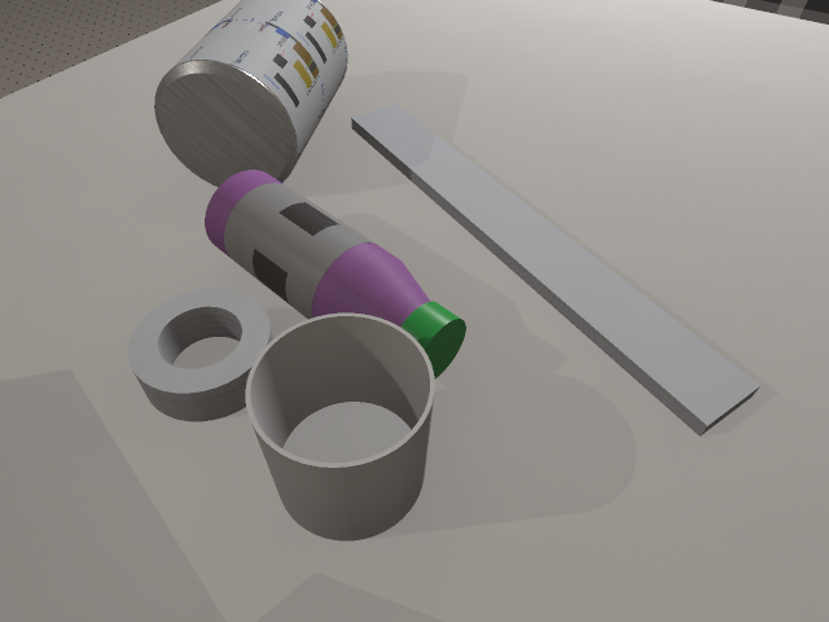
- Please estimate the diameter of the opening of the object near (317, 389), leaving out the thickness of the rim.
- 5cm
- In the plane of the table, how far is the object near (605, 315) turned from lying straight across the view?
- 56 degrees
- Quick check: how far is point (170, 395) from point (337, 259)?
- 8cm
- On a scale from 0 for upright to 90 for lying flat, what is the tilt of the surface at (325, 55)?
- 22 degrees
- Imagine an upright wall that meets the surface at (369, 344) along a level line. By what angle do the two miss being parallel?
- 1 degree
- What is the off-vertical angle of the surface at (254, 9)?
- 87 degrees
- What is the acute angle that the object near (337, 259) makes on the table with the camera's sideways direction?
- 43 degrees
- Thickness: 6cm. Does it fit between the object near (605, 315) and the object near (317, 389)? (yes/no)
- Yes
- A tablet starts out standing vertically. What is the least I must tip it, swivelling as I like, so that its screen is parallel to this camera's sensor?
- 47 degrees
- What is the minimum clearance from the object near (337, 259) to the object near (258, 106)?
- 2cm
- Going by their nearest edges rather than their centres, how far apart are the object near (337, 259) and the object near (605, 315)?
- 6cm
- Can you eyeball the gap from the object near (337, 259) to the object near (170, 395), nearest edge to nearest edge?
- 1cm
